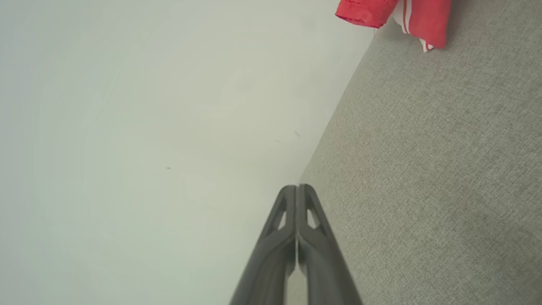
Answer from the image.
camera range to point (389, 226)	0.22 m
depth diff point (240, 153) - point (341, 198)	0.28 m
nearest to cam (point (534, 119)|point (508, 29))	point (534, 119)
point (411, 92) depth (from camera)	0.26 m
spatial distance point (341, 198) to point (389, 226)	0.10 m
Euclidean point (508, 29)–point (240, 153)	0.48 m
